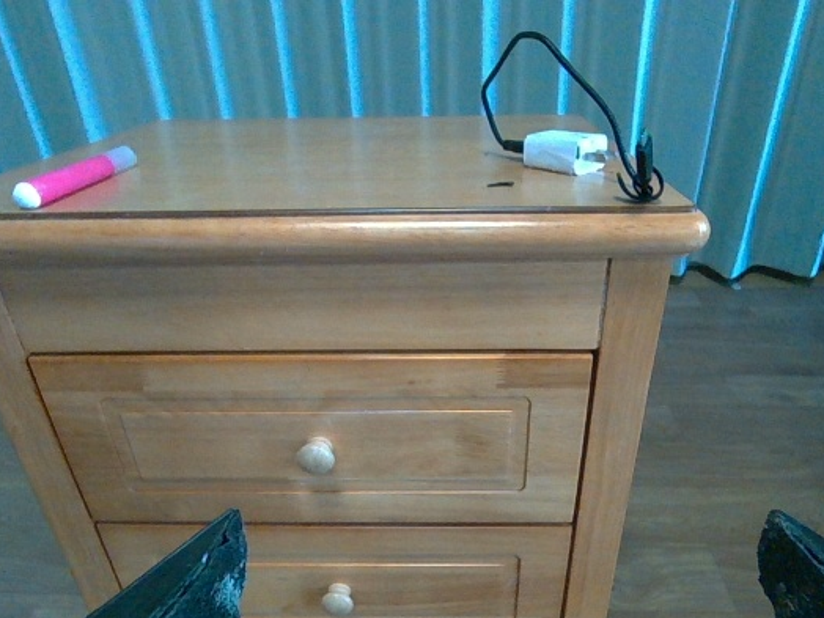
* **the drawer seen at (173, 447) horizontal offset from tool tip (cm; positive means right):** -20
* **end effector approach distance the drawer seen at (173, 447) (cm):** 29
